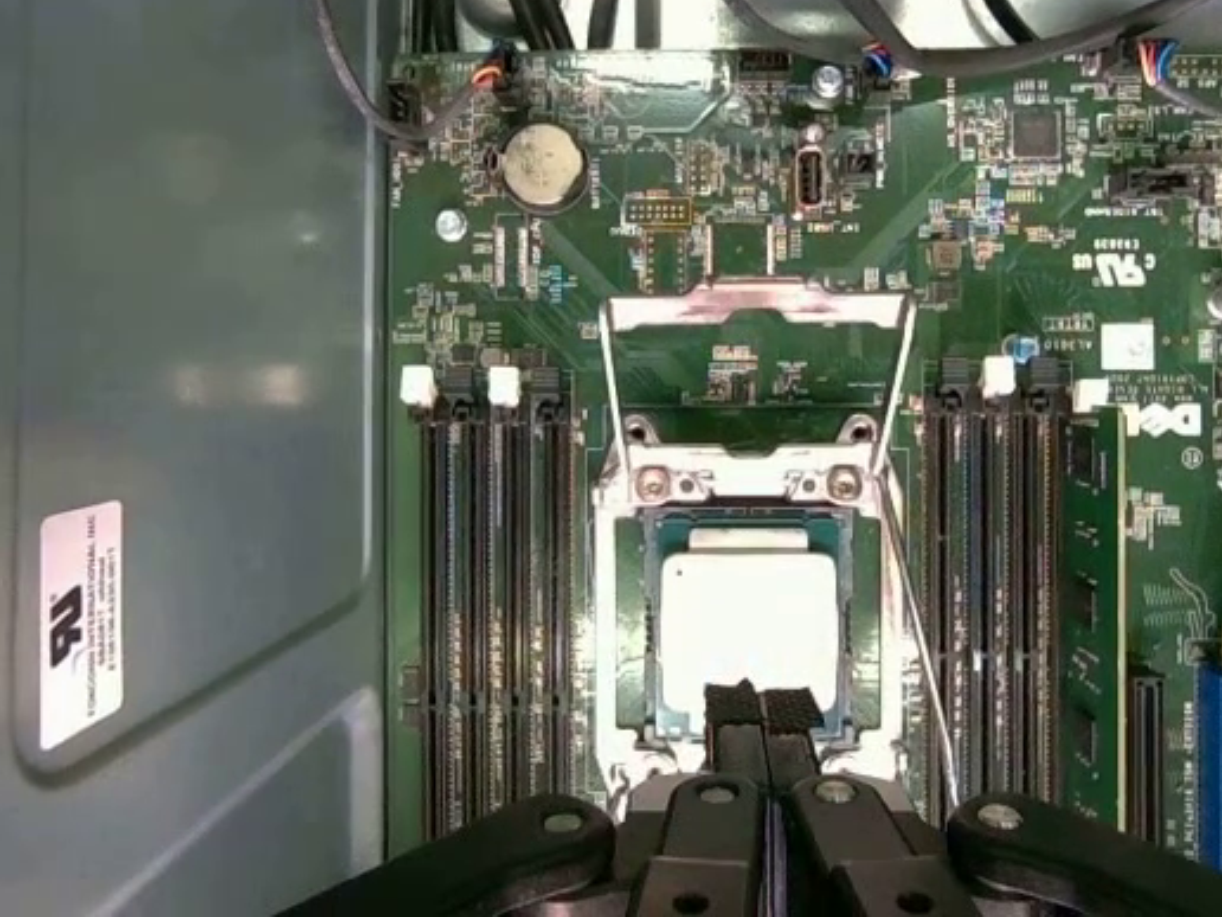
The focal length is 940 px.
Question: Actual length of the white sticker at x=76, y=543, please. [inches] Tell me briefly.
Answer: Around 1.2 inches long.

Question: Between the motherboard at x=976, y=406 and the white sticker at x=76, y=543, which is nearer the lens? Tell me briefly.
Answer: The white sticker is closer to the camera.

